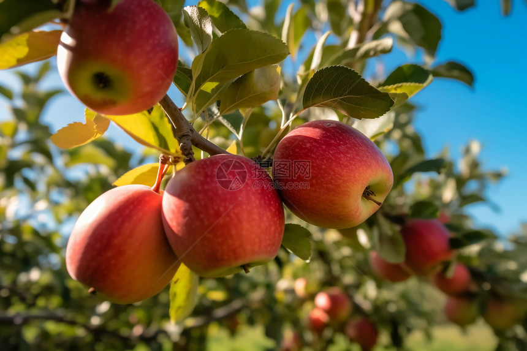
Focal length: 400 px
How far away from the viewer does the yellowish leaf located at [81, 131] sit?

0.261 metres.

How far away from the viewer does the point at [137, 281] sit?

0.252 metres.

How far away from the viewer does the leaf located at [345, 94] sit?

0.271 metres.

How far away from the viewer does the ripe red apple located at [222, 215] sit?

0.238 metres.

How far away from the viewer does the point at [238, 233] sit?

0.239 metres.

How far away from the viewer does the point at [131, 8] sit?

0.216 metres.

